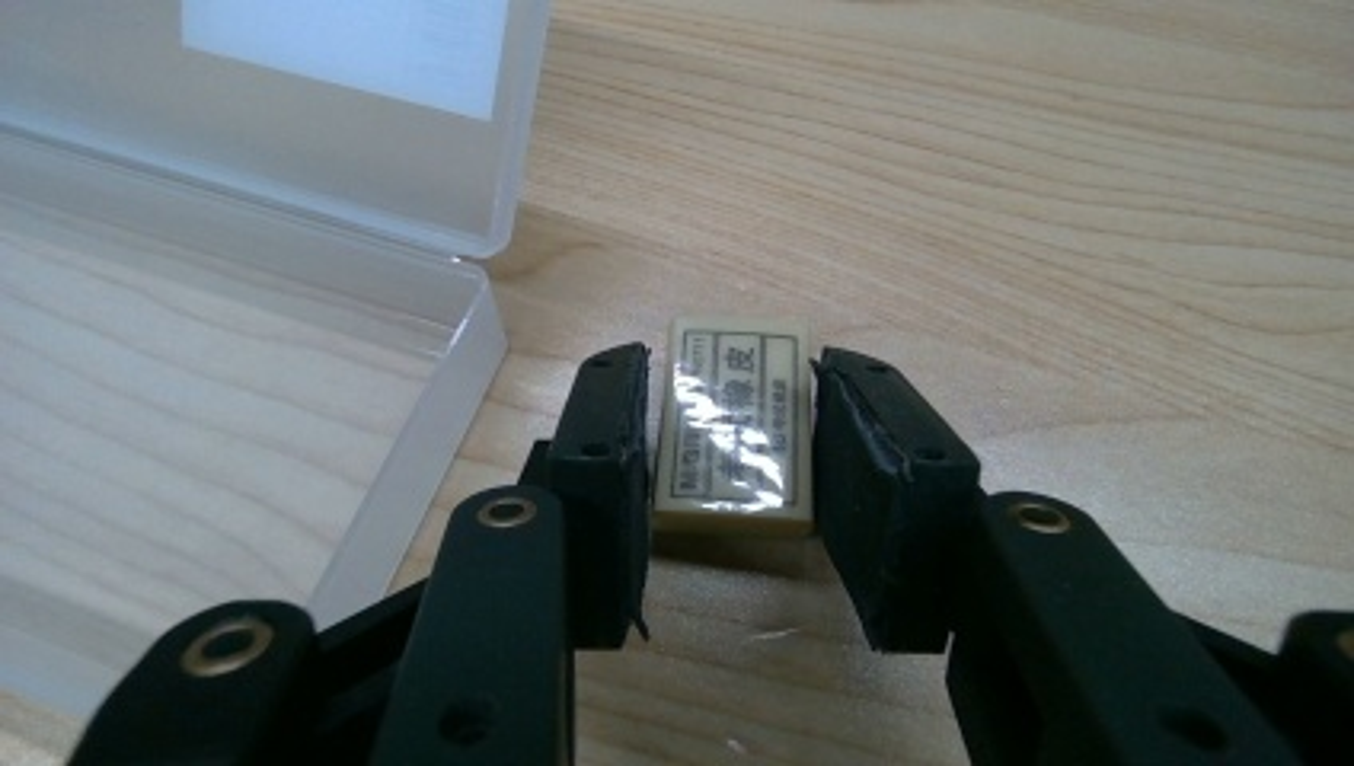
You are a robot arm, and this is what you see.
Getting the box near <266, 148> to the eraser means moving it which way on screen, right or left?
right
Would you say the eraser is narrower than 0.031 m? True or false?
true
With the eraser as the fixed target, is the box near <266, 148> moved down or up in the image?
down
